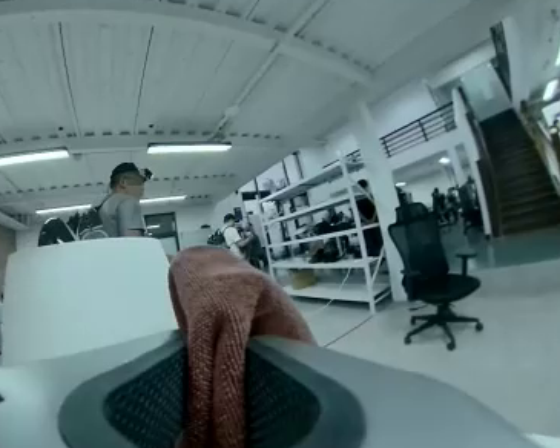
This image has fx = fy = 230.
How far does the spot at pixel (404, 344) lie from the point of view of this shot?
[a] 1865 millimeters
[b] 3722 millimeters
a
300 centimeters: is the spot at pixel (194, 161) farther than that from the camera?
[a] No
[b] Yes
b
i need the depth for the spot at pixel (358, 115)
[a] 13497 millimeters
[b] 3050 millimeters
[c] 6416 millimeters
b
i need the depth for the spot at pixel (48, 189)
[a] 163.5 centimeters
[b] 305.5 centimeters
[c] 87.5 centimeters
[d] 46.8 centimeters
b
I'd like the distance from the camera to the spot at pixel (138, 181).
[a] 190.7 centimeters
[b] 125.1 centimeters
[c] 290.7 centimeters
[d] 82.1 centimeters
b
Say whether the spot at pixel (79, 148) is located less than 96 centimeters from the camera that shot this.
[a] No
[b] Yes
a
